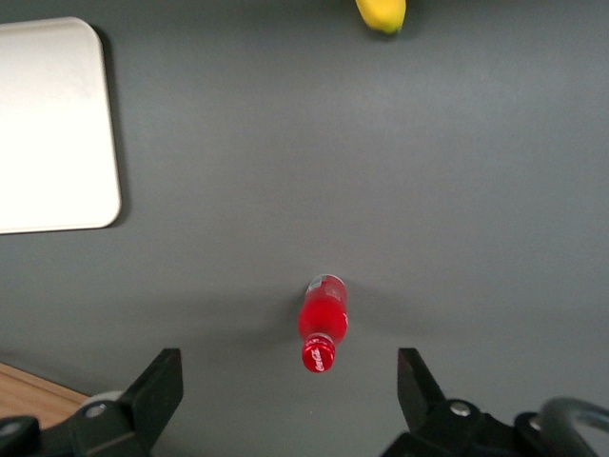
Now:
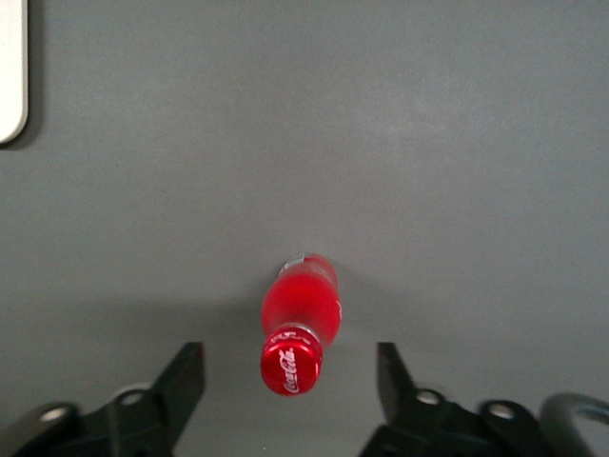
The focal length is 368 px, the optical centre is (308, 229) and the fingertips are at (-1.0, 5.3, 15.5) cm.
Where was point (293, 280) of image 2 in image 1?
[316, 303]
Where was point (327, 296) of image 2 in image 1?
[337, 312]
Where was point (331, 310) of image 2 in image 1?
[340, 321]
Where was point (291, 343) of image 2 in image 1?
[317, 345]
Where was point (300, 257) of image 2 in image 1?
[319, 280]
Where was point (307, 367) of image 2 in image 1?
[327, 357]
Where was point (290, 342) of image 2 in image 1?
[316, 344]
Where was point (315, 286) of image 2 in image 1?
[329, 306]
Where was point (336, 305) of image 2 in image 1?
[343, 316]
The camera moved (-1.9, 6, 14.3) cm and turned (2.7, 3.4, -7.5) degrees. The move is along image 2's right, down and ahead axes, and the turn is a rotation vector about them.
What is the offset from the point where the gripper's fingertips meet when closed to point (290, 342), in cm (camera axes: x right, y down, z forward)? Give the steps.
In image 1: (316, 344)
Lens distortion: small, but the parallax is too slight for a reliable depth
Estimated depth ≈ 17.4 cm
Right of the camera = (x - centre x) × depth / focal length = (290 - 308) × 17.4 / 368 = -0.9 cm
Down from the camera = (y - centre y) × depth / focal length = (342 - 229) × 17.4 / 368 = 5.3 cm
From the fingertips = (right, down, depth) - fingertips = (-0.9, 5.3, 17.4) - (-1.0, 5.3, 15.5) = (0.1, 0.0, 1.9) cm
Would the fingertips close on that exact spot? no
